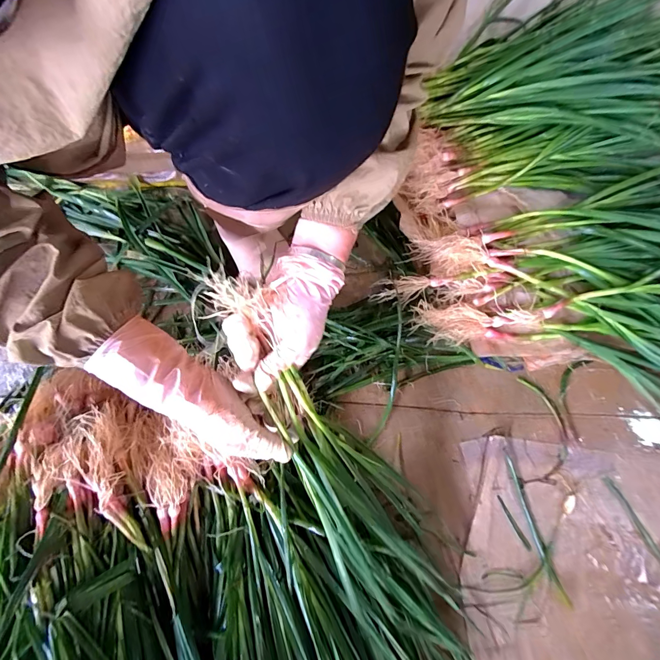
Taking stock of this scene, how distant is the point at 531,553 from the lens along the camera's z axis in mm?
531

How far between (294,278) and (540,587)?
563mm

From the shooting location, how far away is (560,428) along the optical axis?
22.73 inches

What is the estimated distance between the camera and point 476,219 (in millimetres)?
607

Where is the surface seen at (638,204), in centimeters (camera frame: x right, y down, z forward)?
(51.2, -20.9, 59.8)

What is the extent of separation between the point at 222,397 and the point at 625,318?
58.5 cm

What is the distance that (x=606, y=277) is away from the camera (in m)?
0.539

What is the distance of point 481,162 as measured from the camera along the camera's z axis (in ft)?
2.023

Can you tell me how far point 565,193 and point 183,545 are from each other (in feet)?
2.634

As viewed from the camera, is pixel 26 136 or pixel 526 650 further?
pixel 526 650

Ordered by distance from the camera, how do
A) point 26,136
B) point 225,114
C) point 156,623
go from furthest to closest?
point 156,623 → point 26,136 → point 225,114

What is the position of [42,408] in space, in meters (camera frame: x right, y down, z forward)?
(-0.390, 0.107, 0.490)

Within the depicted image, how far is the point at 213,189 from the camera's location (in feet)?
0.788

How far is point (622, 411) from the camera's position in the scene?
0.587m

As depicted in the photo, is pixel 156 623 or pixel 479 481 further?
pixel 479 481

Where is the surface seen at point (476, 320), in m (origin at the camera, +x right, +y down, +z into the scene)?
(0.234, -0.015, 0.576)

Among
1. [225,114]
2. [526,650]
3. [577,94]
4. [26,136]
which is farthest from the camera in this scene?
[577,94]

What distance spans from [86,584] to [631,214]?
86.5 centimetres

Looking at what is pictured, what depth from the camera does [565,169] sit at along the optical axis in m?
0.636

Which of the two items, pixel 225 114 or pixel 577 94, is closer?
pixel 225 114

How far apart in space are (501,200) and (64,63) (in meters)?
0.622

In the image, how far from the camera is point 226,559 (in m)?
0.435

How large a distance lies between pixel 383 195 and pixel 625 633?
2.230ft
